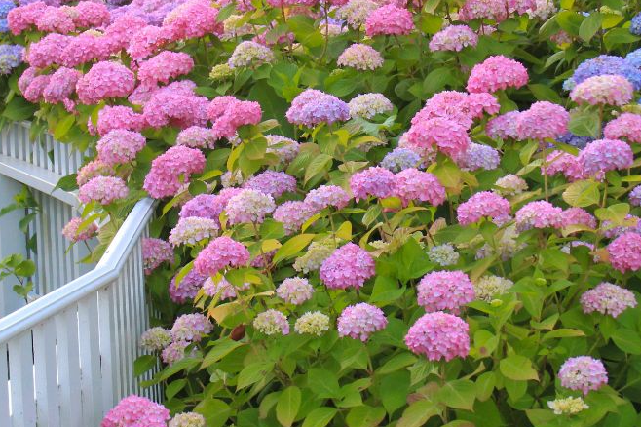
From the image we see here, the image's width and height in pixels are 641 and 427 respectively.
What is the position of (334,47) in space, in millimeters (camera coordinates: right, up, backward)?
(50, 592, -4177)

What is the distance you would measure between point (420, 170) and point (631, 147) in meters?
0.57

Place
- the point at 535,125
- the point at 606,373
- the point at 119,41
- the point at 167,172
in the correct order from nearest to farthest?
1. the point at 606,373
2. the point at 535,125
3. the point at 167,172
4. the point at 119,41

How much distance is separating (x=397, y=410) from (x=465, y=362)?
7.5 inches

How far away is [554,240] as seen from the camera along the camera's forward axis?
2.83m

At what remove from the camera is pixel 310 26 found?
4.20m

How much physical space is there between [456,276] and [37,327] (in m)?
0.89

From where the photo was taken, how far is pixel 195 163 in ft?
11.4

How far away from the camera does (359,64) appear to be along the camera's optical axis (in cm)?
376

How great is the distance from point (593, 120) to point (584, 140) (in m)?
0.44

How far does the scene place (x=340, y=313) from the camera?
8.95 ft

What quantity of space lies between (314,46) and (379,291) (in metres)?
1.63

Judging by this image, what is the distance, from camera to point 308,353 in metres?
2.72

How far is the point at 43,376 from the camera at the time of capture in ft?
8.00

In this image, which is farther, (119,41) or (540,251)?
(119,41)

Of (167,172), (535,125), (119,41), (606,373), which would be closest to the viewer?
(606,373)

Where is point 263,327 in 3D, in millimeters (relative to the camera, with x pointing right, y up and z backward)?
(-127, -252, -2617)

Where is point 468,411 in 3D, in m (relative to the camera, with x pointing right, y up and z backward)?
(0.32, -0.43, -2.59)

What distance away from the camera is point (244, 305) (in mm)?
2775

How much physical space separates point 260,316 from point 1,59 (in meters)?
2.73

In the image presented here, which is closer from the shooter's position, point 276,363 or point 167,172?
point 276,363

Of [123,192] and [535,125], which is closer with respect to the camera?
[535,125]

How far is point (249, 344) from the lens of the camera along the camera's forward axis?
275 cm
